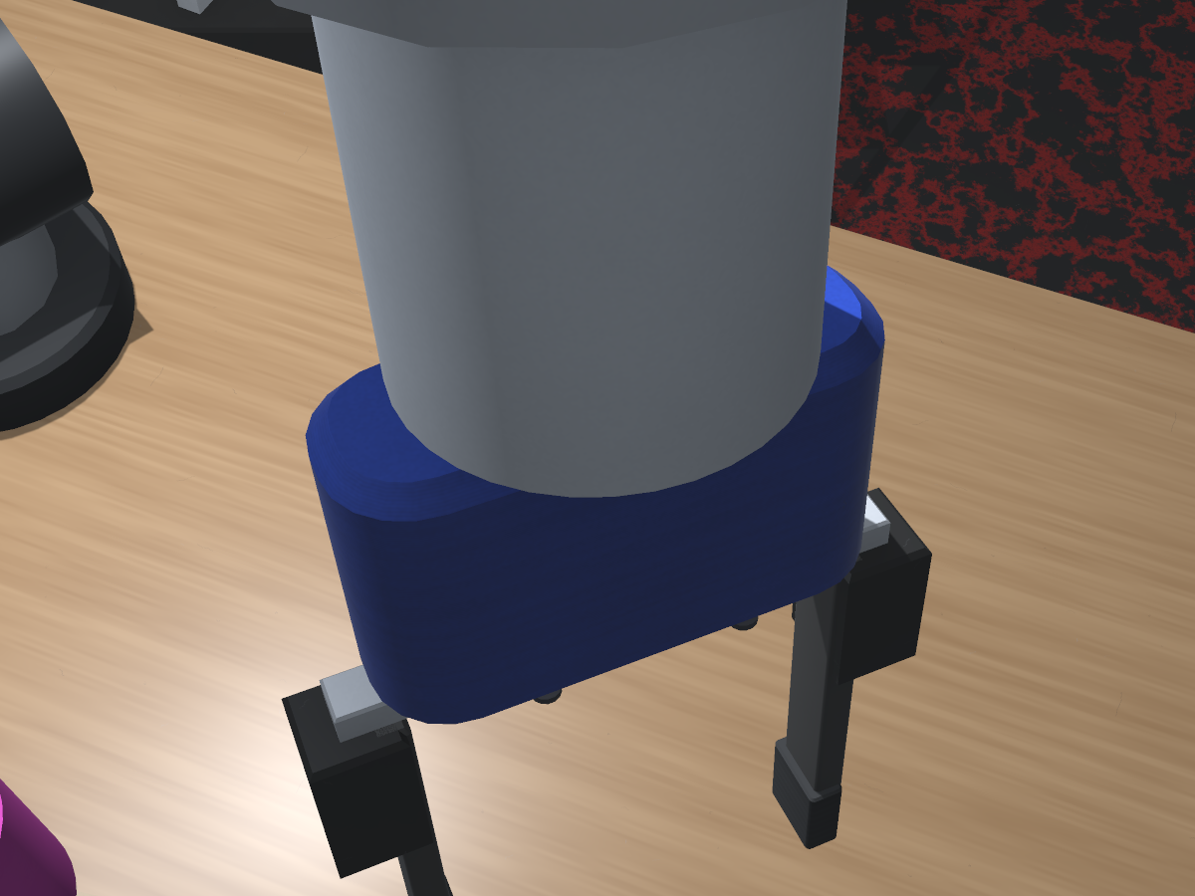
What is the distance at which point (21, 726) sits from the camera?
0.598 m

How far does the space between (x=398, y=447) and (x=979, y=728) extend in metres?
0.471

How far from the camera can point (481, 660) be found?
209 millimetres

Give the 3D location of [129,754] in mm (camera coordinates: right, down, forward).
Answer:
(-189, 124, 593)

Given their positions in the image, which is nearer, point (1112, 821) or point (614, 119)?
point (614, 119)

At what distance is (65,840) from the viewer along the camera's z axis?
574 mm

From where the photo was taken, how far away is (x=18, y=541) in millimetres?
643

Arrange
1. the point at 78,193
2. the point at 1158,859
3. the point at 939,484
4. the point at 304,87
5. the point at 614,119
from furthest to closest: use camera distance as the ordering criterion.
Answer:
the point at 304,87
the point at 939,484
the point at 78,193
the point at 1158,859
the point at 614,119

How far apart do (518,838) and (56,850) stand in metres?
0.174

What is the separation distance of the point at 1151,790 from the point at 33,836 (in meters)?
0.432

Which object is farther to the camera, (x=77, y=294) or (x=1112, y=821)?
(x=77, y=294)

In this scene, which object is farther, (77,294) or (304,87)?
(304,87)

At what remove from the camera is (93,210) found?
700mm

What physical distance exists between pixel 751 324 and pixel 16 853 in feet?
1.385

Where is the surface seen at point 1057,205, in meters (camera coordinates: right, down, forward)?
(0.612, -0.323, 1.952)

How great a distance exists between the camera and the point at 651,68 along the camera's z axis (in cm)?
14.0

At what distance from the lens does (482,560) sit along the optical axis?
196 mm

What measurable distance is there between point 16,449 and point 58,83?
23.3 centimetres

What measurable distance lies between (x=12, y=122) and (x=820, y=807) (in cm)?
44.3

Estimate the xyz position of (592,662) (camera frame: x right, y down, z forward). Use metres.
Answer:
(-0.001, 0.032, 0.220)

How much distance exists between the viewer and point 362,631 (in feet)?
0.692

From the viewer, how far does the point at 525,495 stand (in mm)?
191

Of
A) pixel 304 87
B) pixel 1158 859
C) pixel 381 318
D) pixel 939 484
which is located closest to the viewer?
pixel 381 318
